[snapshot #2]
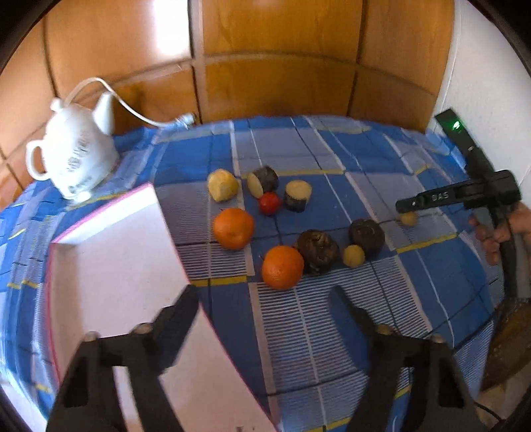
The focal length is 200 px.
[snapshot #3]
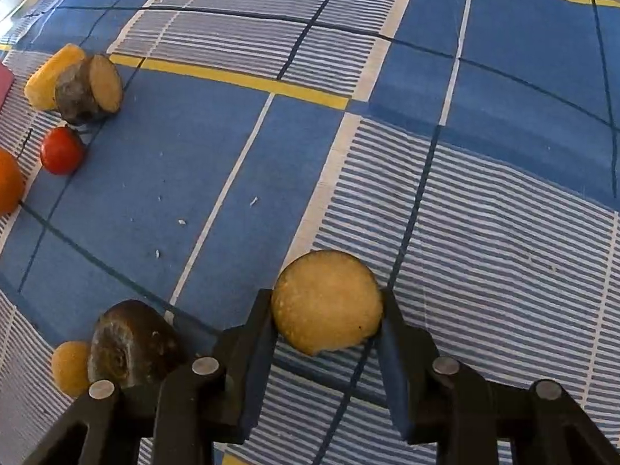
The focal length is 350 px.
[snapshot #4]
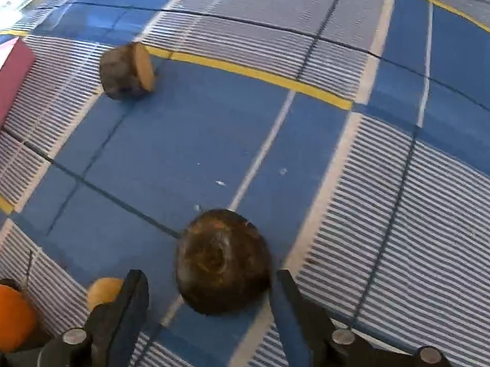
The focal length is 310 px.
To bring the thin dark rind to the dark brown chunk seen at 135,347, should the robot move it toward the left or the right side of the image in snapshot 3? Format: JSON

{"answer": "left"}

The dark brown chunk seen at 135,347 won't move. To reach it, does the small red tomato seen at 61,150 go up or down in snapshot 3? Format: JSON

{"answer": "down"}

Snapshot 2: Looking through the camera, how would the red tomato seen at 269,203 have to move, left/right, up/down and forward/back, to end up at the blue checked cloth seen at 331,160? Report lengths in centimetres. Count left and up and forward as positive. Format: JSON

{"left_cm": -11.1, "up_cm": 9.2, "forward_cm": 9.3}

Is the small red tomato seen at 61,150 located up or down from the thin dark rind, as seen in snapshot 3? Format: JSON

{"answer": "up"}

